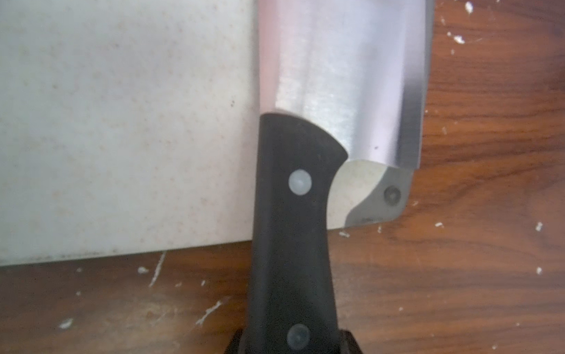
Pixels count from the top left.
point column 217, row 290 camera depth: 3.6in.
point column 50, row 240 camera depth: 3.3in.
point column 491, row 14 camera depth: 4.7in.
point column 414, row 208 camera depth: 4.3in.
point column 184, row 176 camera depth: 3.6in.
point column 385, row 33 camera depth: 4.0in.
